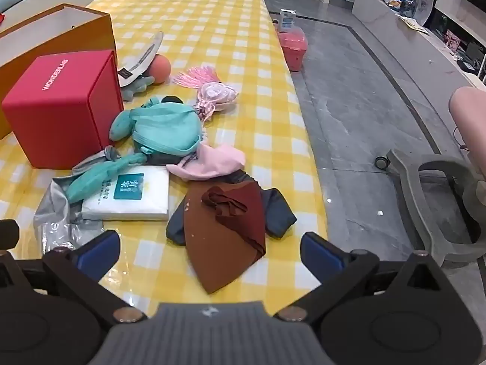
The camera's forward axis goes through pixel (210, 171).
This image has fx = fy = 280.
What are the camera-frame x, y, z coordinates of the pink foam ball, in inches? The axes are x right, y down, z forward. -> (-3.3, -6.5, 17.7)
